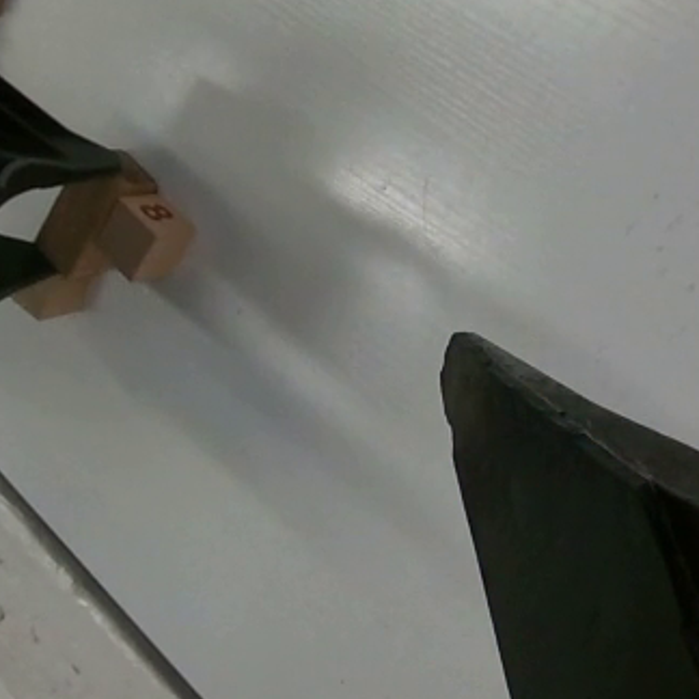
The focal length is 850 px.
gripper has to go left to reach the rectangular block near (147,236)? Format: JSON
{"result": true}
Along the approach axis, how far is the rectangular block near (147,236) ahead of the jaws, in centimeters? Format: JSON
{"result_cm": 17.0}
